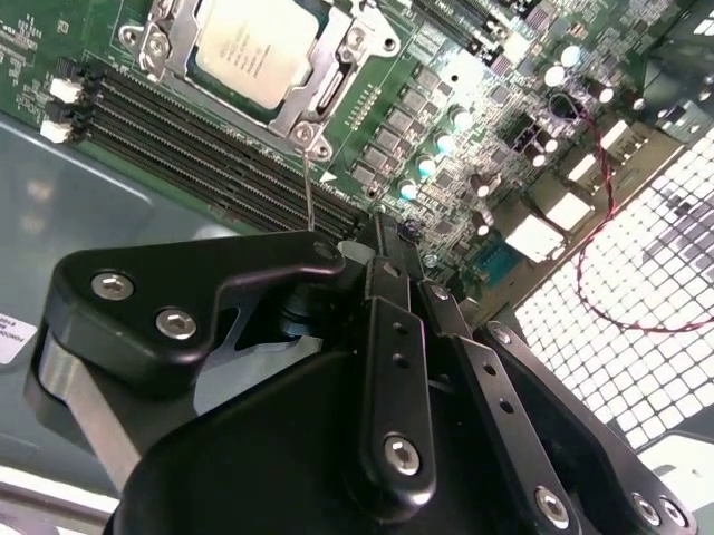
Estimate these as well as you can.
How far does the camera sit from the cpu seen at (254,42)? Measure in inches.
7.0 in

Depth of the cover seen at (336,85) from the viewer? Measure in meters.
0.191 m

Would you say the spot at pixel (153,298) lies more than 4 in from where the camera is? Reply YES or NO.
NO

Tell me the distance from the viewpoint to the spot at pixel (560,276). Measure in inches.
7.9 in

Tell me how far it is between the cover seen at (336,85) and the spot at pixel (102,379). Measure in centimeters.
15.9 cm

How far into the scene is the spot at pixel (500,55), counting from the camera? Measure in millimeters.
171 mm

